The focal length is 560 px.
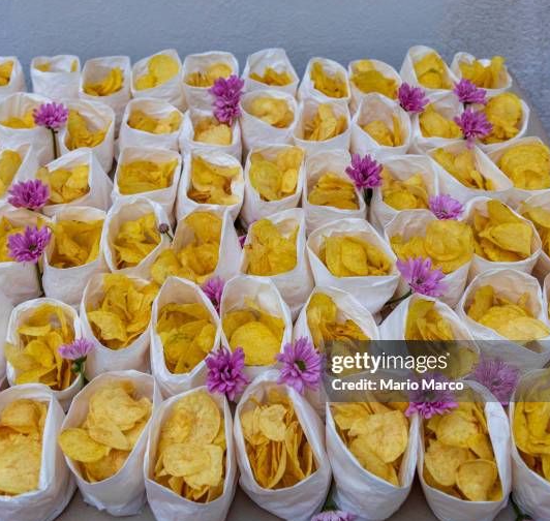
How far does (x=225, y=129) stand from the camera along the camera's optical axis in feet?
3.99

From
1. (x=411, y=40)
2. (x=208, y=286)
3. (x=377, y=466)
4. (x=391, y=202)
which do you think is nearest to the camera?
(x=377, y=466)

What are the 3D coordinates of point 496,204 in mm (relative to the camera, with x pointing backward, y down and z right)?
(-1042, -104, 411)

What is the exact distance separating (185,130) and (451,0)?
33.7 inches

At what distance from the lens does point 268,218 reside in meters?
1.01

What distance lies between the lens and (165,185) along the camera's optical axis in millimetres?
1120

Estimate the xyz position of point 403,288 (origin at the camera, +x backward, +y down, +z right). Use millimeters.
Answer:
(-985, 50, 227)

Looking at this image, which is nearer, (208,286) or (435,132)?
(208,286)

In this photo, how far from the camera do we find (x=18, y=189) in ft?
3.31

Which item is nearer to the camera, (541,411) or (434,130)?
(541,411)

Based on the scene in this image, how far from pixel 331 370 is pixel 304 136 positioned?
612mm

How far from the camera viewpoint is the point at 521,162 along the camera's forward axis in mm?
1164

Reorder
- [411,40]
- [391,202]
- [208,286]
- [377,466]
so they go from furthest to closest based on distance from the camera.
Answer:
[411,40] → [391,202] → [208,286] → [377,466]

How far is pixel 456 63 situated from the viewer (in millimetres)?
1434

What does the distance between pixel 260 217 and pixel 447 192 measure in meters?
0.38

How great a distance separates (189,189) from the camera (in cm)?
112

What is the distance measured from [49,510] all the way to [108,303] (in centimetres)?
32

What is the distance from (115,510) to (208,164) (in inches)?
26.4

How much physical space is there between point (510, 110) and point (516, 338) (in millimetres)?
633

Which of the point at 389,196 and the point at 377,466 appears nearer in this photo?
the point at 377,466

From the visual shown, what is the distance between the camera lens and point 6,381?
91cm

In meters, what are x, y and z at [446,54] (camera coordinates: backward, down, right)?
(-1.63, -0.60, 0.49)

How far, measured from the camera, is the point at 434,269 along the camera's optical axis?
0.95 m
